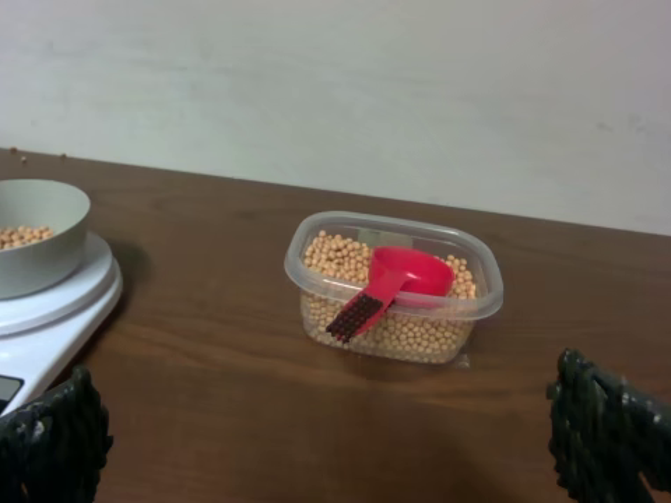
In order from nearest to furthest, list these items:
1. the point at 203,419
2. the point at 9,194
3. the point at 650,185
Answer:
the point at 203,419, the point at 9,194, the point at 650,185

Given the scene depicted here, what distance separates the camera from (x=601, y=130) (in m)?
0.556

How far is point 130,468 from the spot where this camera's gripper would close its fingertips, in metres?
0.216

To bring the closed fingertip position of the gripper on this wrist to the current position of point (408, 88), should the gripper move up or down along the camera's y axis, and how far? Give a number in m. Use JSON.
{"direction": "up", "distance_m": 0.231}

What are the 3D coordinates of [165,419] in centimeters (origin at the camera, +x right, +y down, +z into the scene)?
(-10.9, 10.8, 28.5)

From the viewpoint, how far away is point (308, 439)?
0.934 feet

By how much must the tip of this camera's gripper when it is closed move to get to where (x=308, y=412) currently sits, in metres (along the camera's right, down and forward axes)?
(-0.014, 0.073, 0.207)

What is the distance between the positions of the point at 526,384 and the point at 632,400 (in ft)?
0.980

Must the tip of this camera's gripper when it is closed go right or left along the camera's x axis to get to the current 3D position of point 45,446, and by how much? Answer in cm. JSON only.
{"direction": "left", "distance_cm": 4.6}

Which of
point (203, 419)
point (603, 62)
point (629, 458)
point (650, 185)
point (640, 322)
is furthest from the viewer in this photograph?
point (650, 185)

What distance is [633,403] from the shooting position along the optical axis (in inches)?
2.87

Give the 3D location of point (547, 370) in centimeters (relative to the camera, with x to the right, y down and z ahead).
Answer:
(16.6, 9.4, 36.2)

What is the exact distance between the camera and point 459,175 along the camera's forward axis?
23.56 inches

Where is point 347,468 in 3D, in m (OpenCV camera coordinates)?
(0.007, 0.130, 0.271)

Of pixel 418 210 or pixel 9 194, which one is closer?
pixel 9 194

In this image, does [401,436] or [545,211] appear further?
[545,211]

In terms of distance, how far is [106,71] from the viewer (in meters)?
0.569

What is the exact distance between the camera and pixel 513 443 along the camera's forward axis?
11.76 inches

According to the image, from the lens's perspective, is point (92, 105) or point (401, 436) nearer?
point (401, 436)

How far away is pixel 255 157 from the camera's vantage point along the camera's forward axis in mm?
609

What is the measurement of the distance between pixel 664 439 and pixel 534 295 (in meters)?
0.417

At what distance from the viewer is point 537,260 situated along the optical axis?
515 mm

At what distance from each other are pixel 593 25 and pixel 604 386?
1.824 feet

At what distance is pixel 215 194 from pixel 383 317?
1.115 ft

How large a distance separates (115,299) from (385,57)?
39.9 cm

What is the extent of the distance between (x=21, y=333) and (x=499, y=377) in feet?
1.135

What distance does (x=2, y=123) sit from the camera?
614 millimetres
